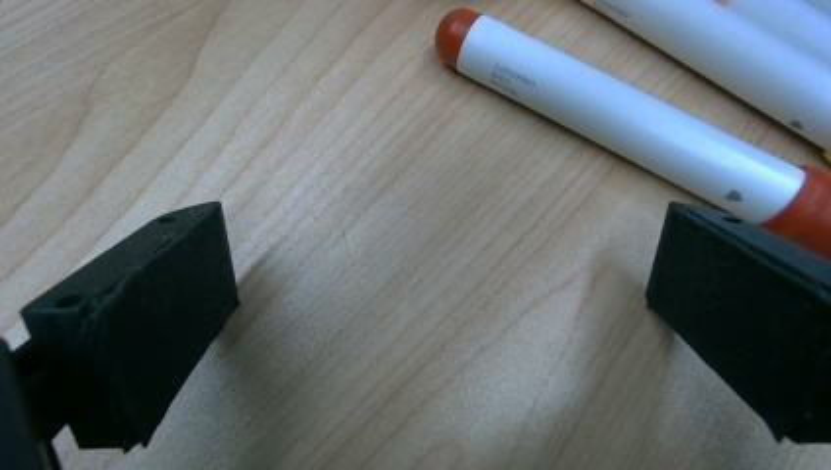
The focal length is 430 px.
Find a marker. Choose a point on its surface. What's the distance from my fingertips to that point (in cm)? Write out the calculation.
Where the fingertips would meet: pixel (454, 259), depth ≈ 11.2 cm
Marker: pixel (775, 192), depth ≈ 8.9 cm
Forward = object depth - fingertip depth = 8.9 - 11.2 = -2.3 cm
Right of the fingertips ≈ 6.6 cm
Down from the fingertips ≈ -1.5 cm
Total distance = √(forward² + right² + down²) = √((-2.3)² + 6.6² + (-1.5)²) = 7.1 cm
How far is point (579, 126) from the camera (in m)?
0.103
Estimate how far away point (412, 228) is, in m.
0.100
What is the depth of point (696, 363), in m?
0.090
